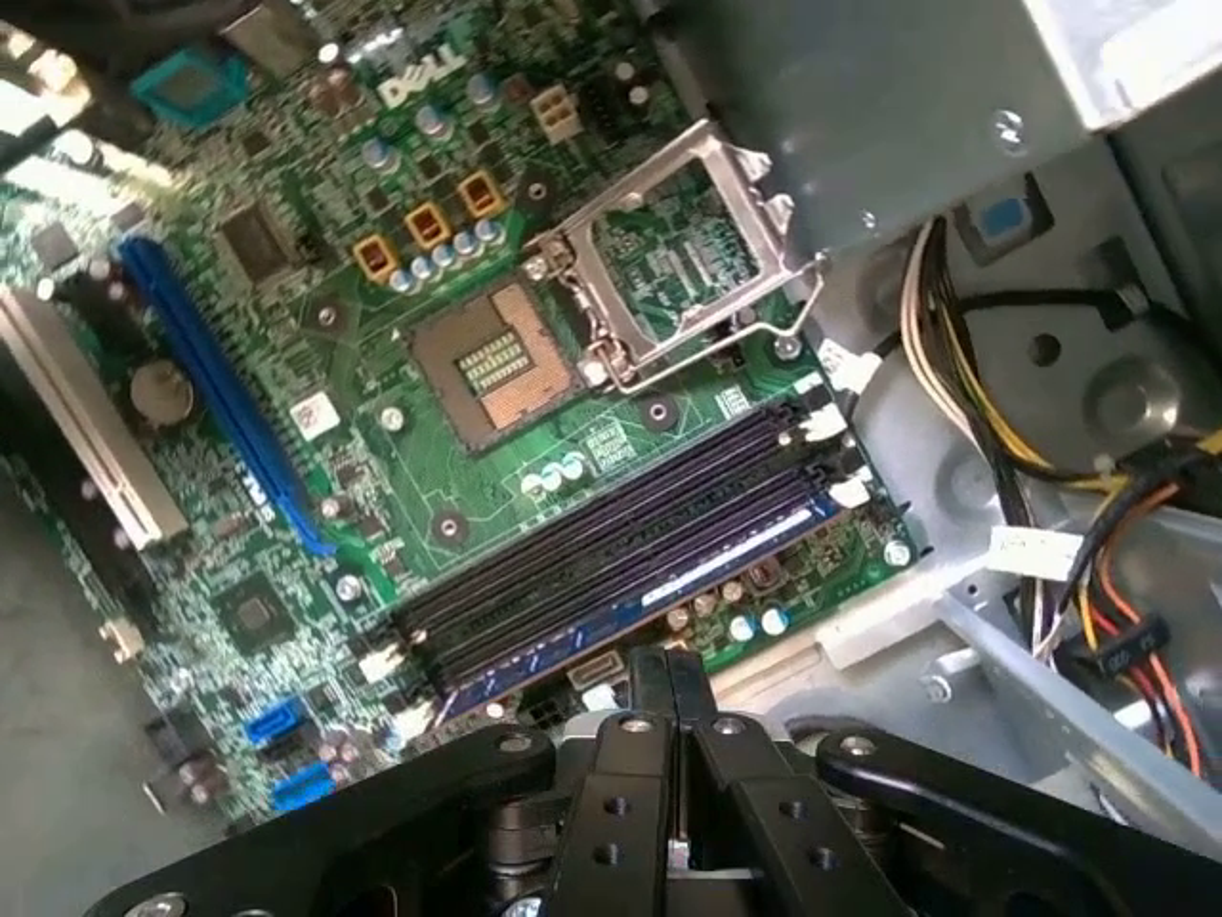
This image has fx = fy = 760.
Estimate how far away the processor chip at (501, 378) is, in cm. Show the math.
Physical size ≈ 4.0 cm
Endpoints: (460, 306), (527, 423)
Apparent size = √((527 − 460)² + (423 − 306)²) = 135 px
Distance from the camera = focal length × physical size ÷ apparent size = 760 × 4.0 ÷ 135 = 22.5 cm
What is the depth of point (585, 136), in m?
0.219
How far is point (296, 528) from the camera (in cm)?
23.8
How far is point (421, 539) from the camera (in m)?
0.238
